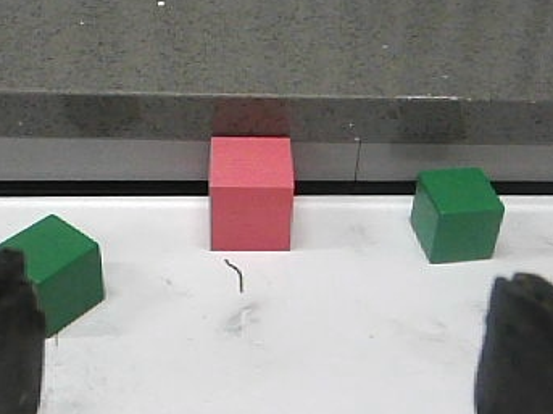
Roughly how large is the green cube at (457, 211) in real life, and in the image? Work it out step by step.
Actual size ≈ 6.7 cm
Endpoints: (457, 168), (457, 260)
Size in the image = 260 - 168 = 92 px
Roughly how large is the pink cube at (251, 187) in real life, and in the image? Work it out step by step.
Actual size ≈ 8.3 cm
Endpoints: (251, 137), (251, 250)
Size in the image = 250 - 137 = 113 px
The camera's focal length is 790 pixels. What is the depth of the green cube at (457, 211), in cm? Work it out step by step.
Distance = focal length · actual size / size in the image = 790 · 6.7 / 92 = 57.5 cm
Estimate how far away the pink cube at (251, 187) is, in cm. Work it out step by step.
Distance = focal length · actual size / size in the image = 790 · 8.3 / 113 = 58.0 cm
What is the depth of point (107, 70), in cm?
59.9
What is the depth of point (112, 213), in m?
0.608
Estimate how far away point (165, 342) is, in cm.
50.6
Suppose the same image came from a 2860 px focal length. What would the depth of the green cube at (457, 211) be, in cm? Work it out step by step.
Distance = focal length · actual size / size in the image = 2860 · 6.7 / 92 = 208.3 cm
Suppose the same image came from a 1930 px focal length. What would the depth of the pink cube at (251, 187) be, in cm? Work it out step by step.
Distance = focal length · actual size / size in the image = 1930 · 8.3 / 113 = 141.8 cm
